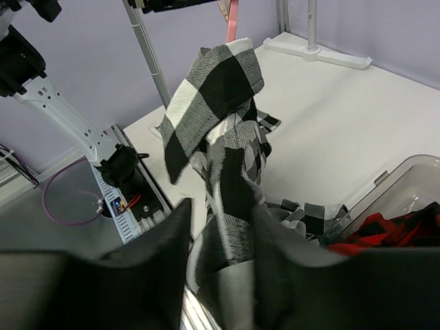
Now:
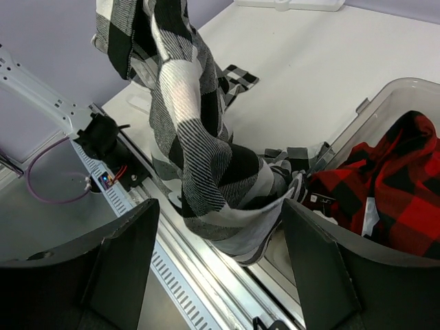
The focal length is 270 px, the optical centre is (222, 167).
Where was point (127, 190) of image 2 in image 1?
[137, 220]
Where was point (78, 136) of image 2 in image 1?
[100, 165]
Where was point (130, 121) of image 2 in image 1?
[149, 149]
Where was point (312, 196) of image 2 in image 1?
hidden
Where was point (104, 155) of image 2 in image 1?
[121, 183]
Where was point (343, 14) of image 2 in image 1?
[368, 73]
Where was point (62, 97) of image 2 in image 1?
[92, 126]
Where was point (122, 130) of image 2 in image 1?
[142, 159]
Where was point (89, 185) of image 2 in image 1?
[100, 208]
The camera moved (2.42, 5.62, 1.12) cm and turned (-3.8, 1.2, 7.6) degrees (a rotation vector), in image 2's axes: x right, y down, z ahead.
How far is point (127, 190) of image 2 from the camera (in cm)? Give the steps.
Match in image 1: (137, 220)
Lens distortion: small
Without the rotation = (137, 220) rotated by (3.8, -1.2, -7.6) degrees = (138, 213)
Shift in y = 213 − 190 = 23 px
Pixels from centre = 213 − 167 = 46 px
Depth = (focal length × move down − pixels from centre × move ahead) ÷ shift = (270 × 5.62 − 46 × 1.12) ÷ 23 = (1517.4 − 51.52) ÷ 23 = 1465.88 ÷ 23 = 63.7 cm
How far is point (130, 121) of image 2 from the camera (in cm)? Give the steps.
Match in image 1: (149, 149)
Lens distortion: small
Without the rotation = (149, 149) rotated by (3.8, -1.2, -7.6) degrees = (140, 141)
Shift in y = 141 − 121 = 20 px
Pixels from centre = 141 − 167 = -26 px
Depth = (focal length × move down − pixels from centre × move ahead) ÷ shift = (270 × 5.62 − (-26) × 1.12) ÷ 20 = (1517.4 − (-29.12)) ÷ 20 = 1546.52 ÷ 20 = 77.3 cm
